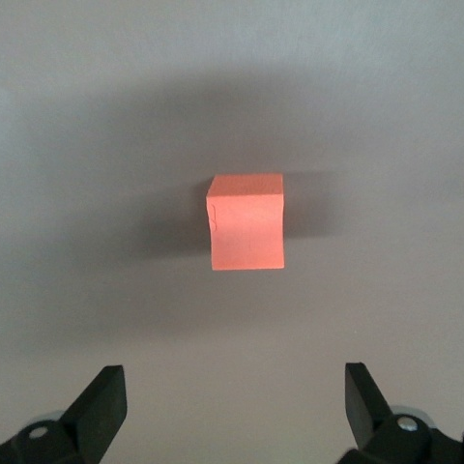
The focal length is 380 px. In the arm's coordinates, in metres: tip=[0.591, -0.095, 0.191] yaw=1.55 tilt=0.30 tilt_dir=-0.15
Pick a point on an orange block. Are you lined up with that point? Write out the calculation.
Orange block: pixel (244, 202)
Where the gripper would land: (252, 232)
Error right in the picture ≈ -0.006 m
Error up in the picture ≈ 0.026 m
Picture right, in the arm's axes = (cos(yaw), sin(yaw)) = (cos(1.55), sin(1.55)) = (0.021, 1.000)
Picture up, in the arm's axes = (-sin(yaw), cos(yaw)) = (-1.000, 0.021)
Move = error right × picture right + error up × picture up = -0.006 × (0.021, 1.000) + 0.026 × (-1.000, 0.021) = (-0.026, -0.005) m
Target = tip + move = (0.591, -0.095) + (-0.026, -0.005) = (0.565, -0.100) m
Length of the move = √((-0.026)² + (-0.005)²) = 0.026 m
Lined up (within 0.02 m)? 0.026 ≥ 0.02, so no
